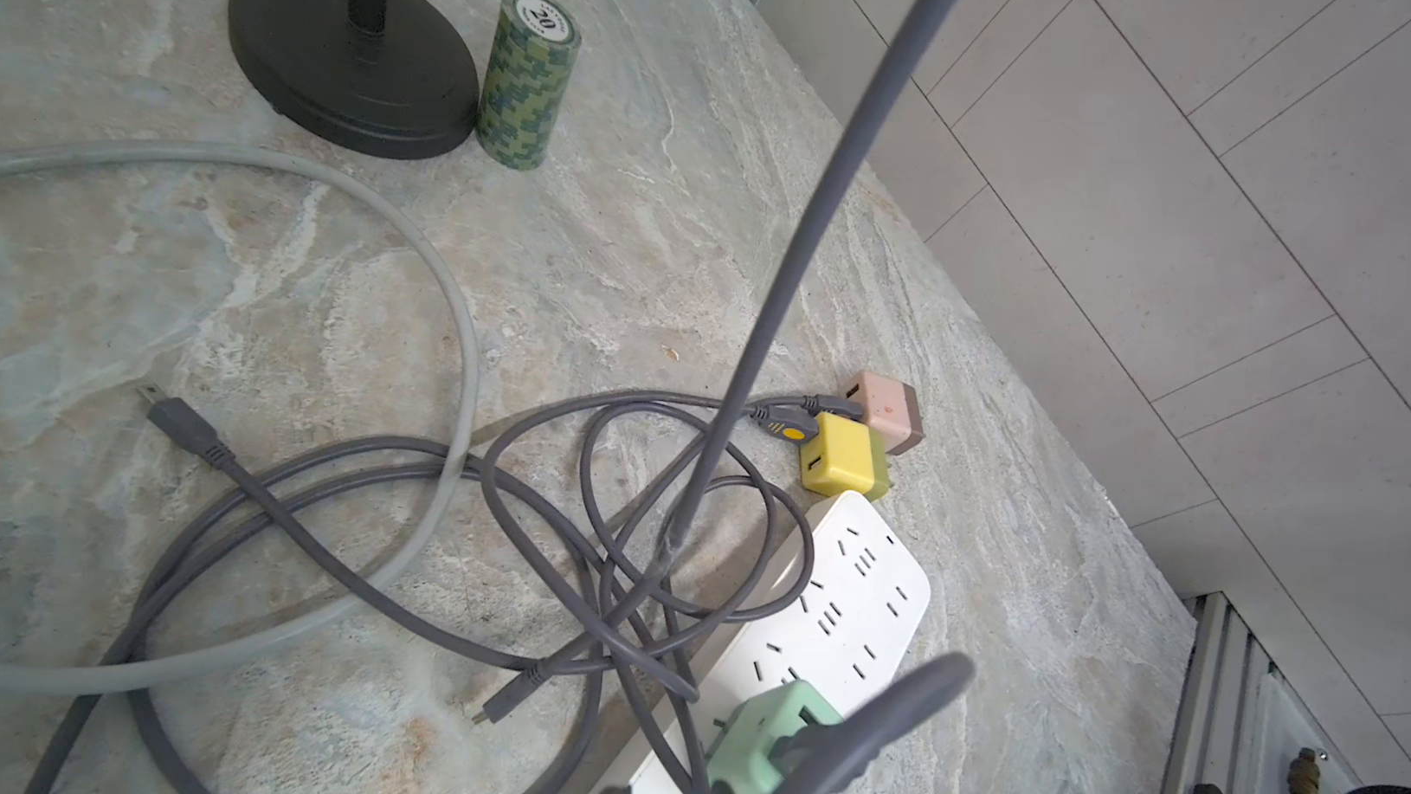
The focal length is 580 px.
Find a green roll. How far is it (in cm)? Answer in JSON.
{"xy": [537, 38], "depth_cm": 26.8}
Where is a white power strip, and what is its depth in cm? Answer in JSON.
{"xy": [838, 640], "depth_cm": 26.4}
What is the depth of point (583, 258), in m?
0.319
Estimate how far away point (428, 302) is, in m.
0.264
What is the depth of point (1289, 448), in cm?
46.5
